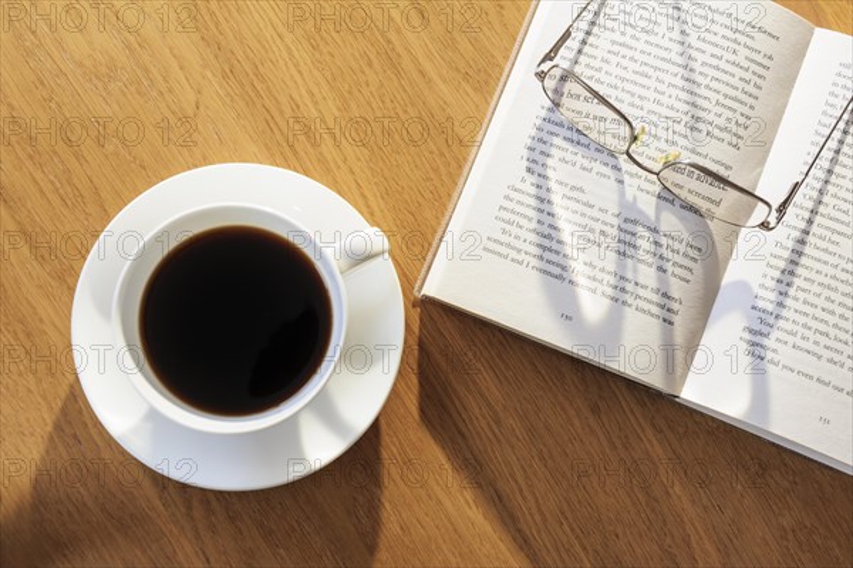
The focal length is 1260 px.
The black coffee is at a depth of 59.2 cm.
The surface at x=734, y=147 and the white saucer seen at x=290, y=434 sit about 25.2 cm from each other.
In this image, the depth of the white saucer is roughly 58.0 cm.
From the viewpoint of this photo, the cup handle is 54.6 cm away.
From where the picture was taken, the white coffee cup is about 55.2 cm away.
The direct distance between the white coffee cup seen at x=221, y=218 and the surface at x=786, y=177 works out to 27.2 cm.
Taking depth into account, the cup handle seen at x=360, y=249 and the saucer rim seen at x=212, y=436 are 11.3 cm apart.
